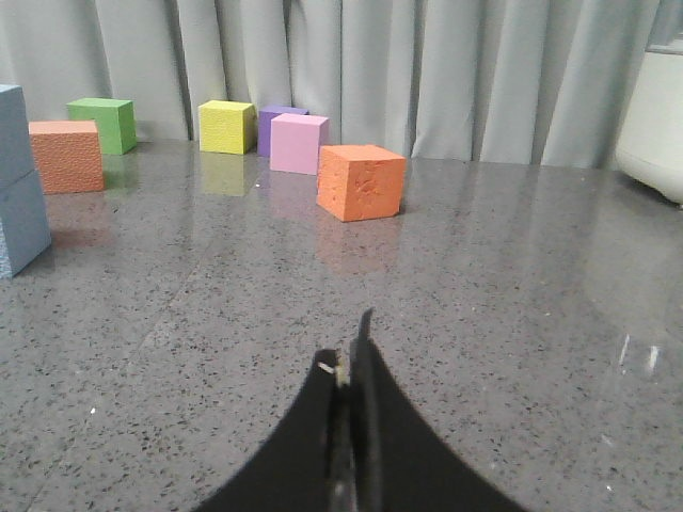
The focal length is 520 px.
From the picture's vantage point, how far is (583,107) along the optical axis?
2.392 feet

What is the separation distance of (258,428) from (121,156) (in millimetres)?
522

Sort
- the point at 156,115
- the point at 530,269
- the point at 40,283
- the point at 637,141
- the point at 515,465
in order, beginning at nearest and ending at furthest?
the point at 515,465 < the point at 40,283 < the point at 530,269 < the point at 637,141 < the point at 156,115

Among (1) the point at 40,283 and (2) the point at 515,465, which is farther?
(1) the point at 40,283

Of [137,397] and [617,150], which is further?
[617,150]

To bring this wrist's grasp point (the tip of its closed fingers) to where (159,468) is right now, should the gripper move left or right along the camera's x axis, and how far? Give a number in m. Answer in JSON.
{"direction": "left", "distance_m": 0.075}

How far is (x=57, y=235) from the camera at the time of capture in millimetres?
424

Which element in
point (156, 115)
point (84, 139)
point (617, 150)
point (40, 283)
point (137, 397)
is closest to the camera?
point (137, 397)

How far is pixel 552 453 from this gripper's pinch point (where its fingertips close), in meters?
0.164

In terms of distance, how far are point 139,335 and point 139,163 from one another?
388 millimetres

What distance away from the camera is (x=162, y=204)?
0.510m

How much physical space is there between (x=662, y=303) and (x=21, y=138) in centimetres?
46.3

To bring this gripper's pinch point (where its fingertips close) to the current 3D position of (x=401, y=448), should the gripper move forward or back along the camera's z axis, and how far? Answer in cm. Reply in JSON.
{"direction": "back", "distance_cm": 4.1}

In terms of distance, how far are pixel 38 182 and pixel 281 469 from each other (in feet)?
1.265

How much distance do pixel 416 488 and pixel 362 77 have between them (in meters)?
0.708

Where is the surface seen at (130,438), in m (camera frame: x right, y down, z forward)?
(-0.090, 0.085, 0.229)

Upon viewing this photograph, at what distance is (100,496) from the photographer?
0.661 feet

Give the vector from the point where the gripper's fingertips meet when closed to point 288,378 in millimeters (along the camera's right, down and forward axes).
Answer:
(-29, 38, 157)

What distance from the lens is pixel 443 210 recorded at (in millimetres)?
550

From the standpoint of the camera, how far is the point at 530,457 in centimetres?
23.4

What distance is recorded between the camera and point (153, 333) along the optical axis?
0.304 m

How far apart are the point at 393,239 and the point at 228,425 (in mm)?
259

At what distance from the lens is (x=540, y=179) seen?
27.28 inches

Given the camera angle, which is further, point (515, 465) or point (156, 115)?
point (156, 115)

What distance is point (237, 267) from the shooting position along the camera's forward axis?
1.284 ft

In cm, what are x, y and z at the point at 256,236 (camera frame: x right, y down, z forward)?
(-7.0, -0.6, 45.1)

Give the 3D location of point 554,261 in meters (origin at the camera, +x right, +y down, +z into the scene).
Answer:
(0.181, 0.015, 0.441)
